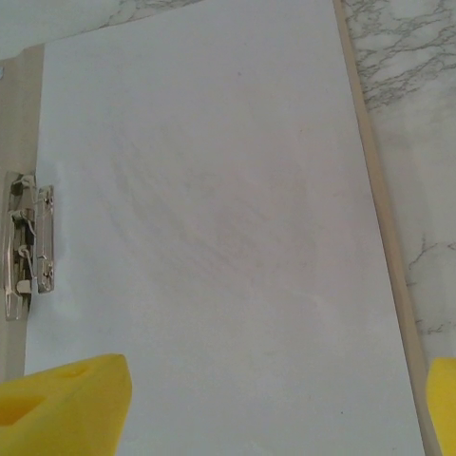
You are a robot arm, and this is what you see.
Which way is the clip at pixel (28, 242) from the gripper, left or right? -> left
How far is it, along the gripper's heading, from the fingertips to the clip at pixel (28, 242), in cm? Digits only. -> 14.5
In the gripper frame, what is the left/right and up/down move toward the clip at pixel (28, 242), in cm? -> left: 16.4, down: 3.6
